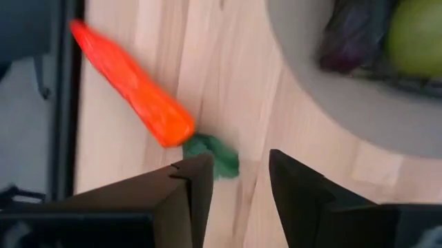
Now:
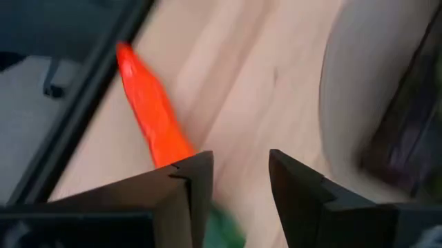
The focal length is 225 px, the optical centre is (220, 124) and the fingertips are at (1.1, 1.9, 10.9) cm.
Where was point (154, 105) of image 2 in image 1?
[121, 68]
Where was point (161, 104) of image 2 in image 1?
[128, 67]
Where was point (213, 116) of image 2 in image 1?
[178, 59]
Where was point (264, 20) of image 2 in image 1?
out of view
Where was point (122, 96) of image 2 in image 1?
[94, 71]
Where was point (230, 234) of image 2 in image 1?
[221, 153]
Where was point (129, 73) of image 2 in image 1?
[90, 47]
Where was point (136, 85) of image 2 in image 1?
[99, 56]
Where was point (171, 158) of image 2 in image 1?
[152, 108]
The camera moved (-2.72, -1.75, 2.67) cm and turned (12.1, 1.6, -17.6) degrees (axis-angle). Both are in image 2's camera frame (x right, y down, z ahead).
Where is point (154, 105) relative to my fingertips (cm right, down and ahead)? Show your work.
Same point in image 1: (121, 68)
Lens distortion: small
Without the rotation = (121, 68) rotated by (-12.1, -1.6, 17.6) degrees = (132, 88)
Parallax in x = 132 - 154 = -22 px
Pixels from centre = 132 - 220 = -88 px
Depth = (focal length * move right - pixels from centre * move ahead) / parallax = (225 * (-2.72) - (-88) * 2.67) / (-22) = (-612 - (-234.96)) / (-22) = -377.04 / (-22) = 17.1 cm
Right of the camera = (x - centre x) * depth / focal length = (154 - 220) * 17.1 / 225 = -5.0 cm
Down from the camera = (y - centre y) * depth / focal length = (105 - 124) * 17.1 / 225 = -1.4 cm
From the fingertips = (right, down, depth) - fingertips = (-5.0, -1.4, 17.1) - (1.1, 1.9, 10.9) = (-6.1, -3.3, 6.2) cm
If I closed now, would that point be between the fingertips? no
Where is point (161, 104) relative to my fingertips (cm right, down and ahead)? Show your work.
Same point in image 1: (128, 67)
Lens distortion: small
Without the rotation = (128, 67) rotated by (-12.1, -1.6, 17.6) degrees = (139, 90)
Parallax in x = 139 - 161 = -22 px
Pixels from centre = 139 - 220 = -81 px
Depth = (focal length * move right - pixels from centre * move ahead) / parallax = (225 * (-2.72) - (-81) * 2.67) / (-22) = (-612 - (-216.27)) / (-22) = -395.73 / (-22) = 18.0 cm
Right of the camera = (x - centre x) * depth / focal length = (161 - 220) * 18.0 / 225 = -4.7 cm
Down from the camera = (y - centre y) * depth / focal length = (104 - 124) * 18.0 / 225 = -1.6 cm
From the fingertips = (right, down, depth) - fingertips = (-4.7, -1.6, 18.0) - (1.1, 1.9, 10.9) = (-5.8, -3.5, 7.1) cm
If I closed now, would that point be between the fingertips? no
